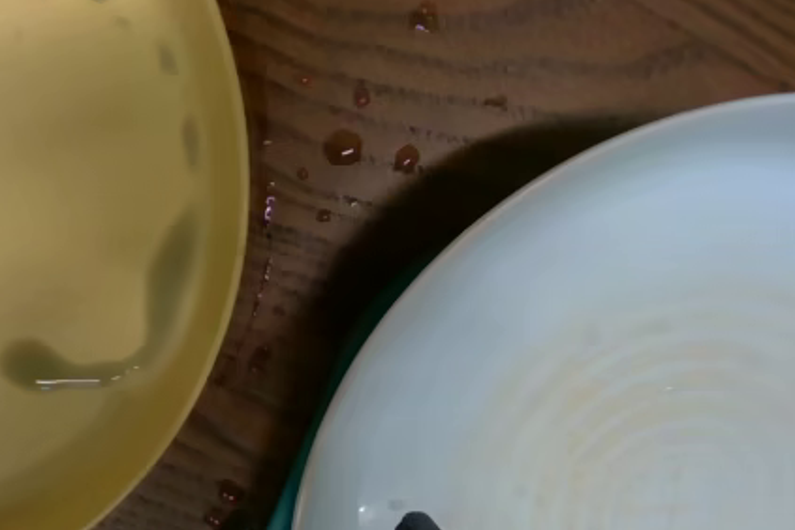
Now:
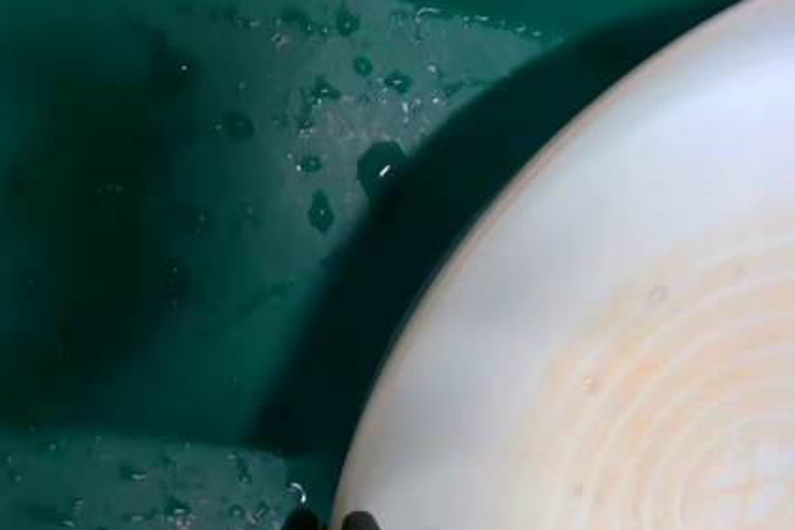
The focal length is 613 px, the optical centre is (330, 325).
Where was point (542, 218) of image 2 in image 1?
out of view
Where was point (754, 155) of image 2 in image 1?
out of view
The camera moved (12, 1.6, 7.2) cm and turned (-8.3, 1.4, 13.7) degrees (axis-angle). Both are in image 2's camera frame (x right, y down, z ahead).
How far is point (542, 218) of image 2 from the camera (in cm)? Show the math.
Same point in image 1: out of view, so can't triangulate
Depth by eye ≈ 9.8 cm
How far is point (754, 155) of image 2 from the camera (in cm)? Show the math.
Same point in image 1: out of view, so can't triangulate
Depth by eye ≈ 10.1 cm
